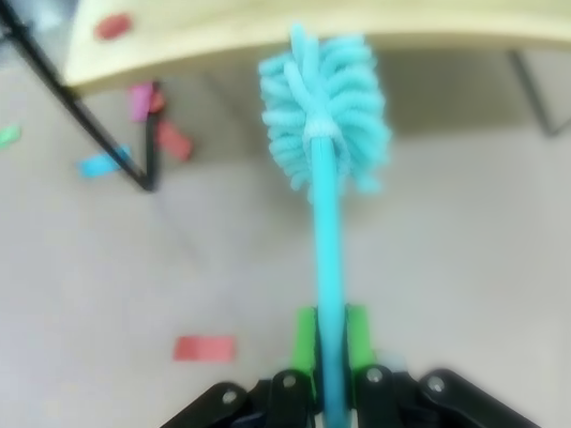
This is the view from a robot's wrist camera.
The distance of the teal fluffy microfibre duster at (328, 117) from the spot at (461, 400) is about 5 inches.
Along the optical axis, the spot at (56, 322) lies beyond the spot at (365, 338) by 7 inches.
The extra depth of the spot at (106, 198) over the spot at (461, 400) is 9 inches.
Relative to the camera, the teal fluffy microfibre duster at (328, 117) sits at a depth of 6 inches.
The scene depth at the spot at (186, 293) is 12 inches.
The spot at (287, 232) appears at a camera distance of 12 inches.
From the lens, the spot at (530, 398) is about 11 inches away.
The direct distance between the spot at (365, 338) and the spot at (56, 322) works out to 12 inches.
